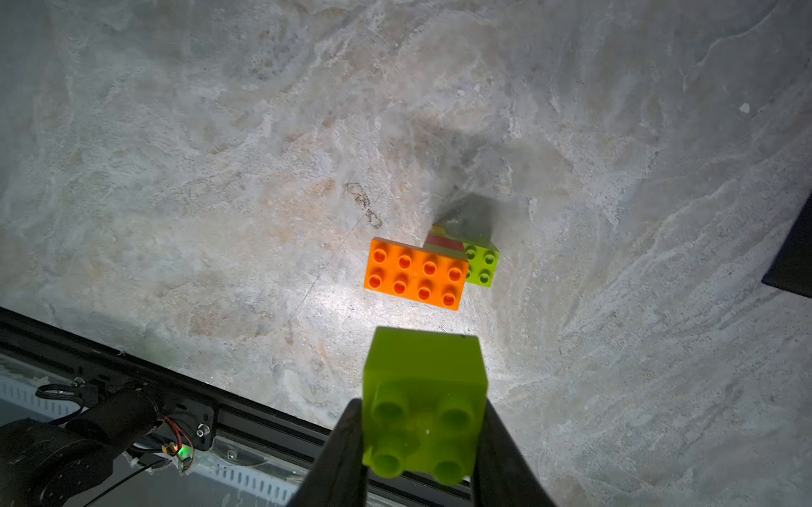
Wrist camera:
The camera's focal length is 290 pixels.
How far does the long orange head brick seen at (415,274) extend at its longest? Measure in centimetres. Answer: 6.7 centimeters
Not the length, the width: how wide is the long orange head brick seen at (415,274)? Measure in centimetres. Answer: 3.4 centimeters
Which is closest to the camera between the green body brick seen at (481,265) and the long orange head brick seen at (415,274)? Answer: the long orange head brick
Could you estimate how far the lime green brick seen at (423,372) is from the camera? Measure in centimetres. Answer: 7.1 centimeters
